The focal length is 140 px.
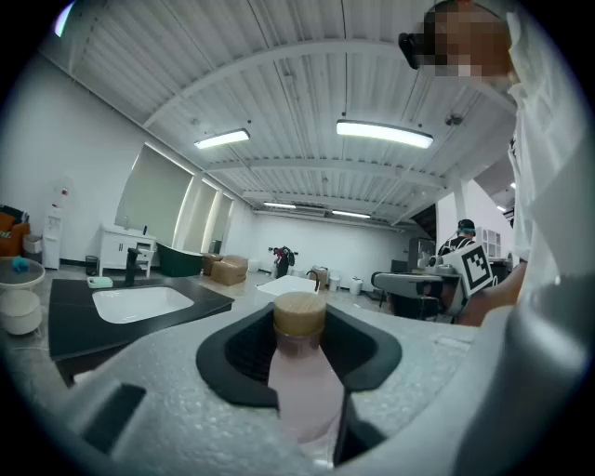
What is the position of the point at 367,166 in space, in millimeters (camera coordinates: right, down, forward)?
(1307, -1236, 2310)

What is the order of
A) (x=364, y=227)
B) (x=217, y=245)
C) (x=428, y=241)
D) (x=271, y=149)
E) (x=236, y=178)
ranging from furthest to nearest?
(x=364, y=227) > (x=217, y=245) > (x=236, y=178) > (x=428, y=241) > (x=271, y=149)

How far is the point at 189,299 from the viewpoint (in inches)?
23.78

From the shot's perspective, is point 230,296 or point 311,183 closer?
point 230,296

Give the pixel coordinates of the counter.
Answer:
[73,321]

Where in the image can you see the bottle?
[301, 373]

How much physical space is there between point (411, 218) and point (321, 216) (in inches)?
123.69

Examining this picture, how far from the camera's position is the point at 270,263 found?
5.820 m

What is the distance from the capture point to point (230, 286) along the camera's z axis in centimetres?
302.7

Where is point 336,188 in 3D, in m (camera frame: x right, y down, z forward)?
(1.039, -1.211, 3.601)

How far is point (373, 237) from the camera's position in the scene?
5.090 meters

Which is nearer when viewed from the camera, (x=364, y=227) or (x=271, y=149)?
(x=271, y=149)

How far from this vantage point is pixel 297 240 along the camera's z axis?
18.699 ft

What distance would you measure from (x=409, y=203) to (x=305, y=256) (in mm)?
4044

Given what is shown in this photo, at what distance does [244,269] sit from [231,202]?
275.8cm

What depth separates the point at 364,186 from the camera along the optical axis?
3166 mm

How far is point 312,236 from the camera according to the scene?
18.335 feet

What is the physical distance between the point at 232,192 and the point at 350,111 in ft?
15.168

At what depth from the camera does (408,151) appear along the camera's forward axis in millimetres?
1729
